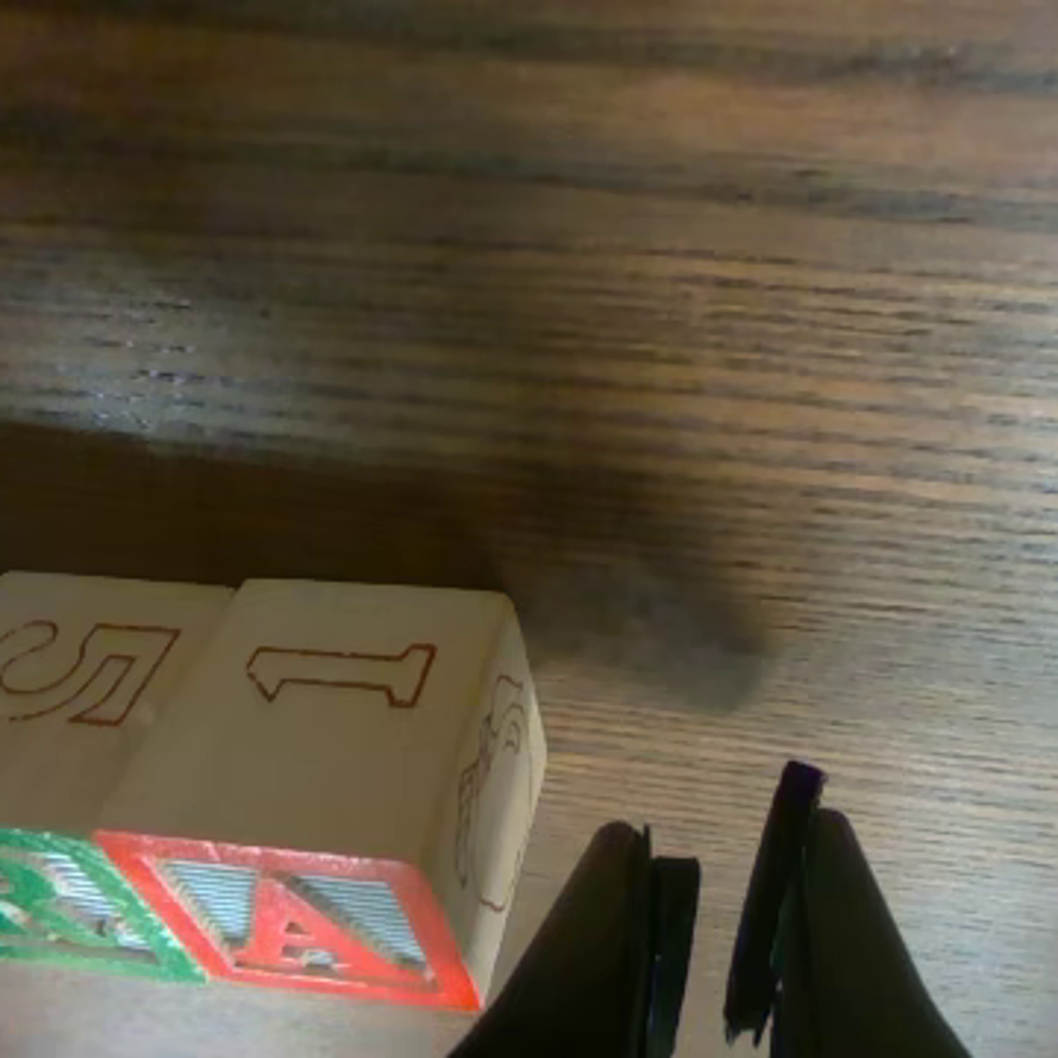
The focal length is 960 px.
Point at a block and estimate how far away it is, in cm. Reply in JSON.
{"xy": [324, 803], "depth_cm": 7.9}
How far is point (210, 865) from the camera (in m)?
0.080
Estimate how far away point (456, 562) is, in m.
0.095
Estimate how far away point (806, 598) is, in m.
0.092
